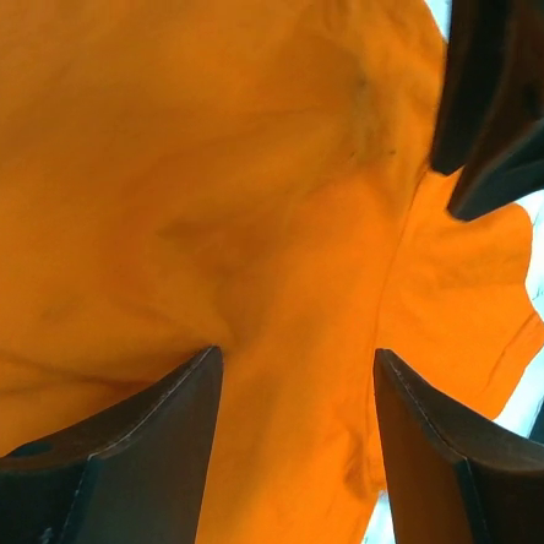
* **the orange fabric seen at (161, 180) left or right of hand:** Left.
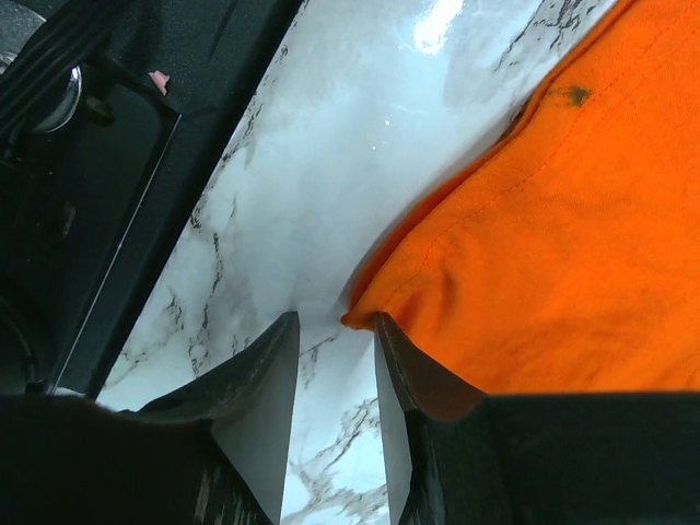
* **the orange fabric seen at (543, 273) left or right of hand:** Right.
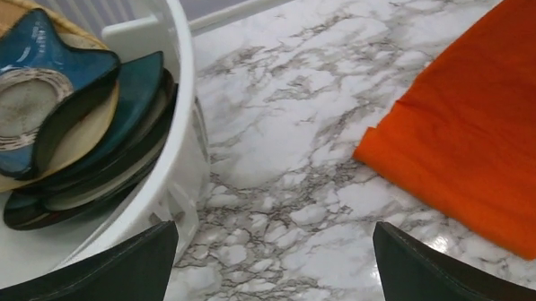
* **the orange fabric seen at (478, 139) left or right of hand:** Right.
